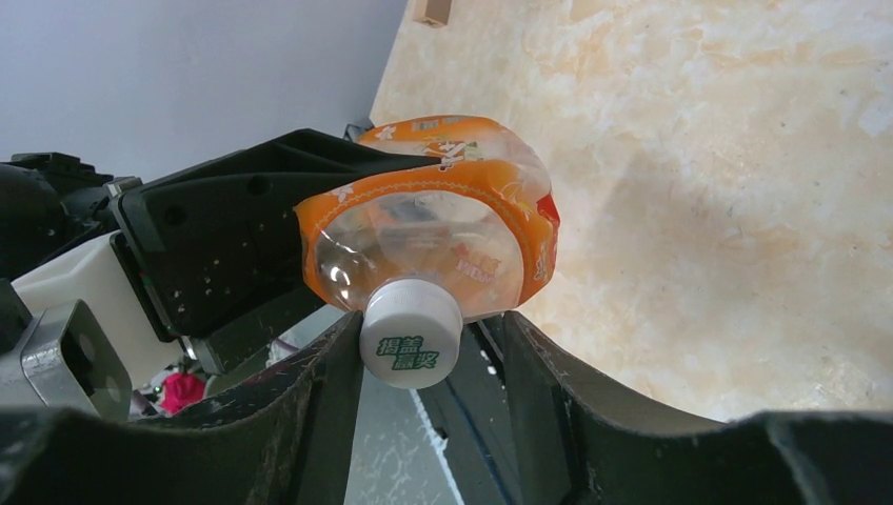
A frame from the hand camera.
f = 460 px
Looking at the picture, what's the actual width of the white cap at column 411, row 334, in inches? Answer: 1.1 in.
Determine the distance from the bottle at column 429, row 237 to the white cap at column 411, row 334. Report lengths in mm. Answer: 46 mm.
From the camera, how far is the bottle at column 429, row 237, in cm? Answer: 16.4 cm.
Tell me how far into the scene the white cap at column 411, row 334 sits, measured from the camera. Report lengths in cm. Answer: 12.8 cm.
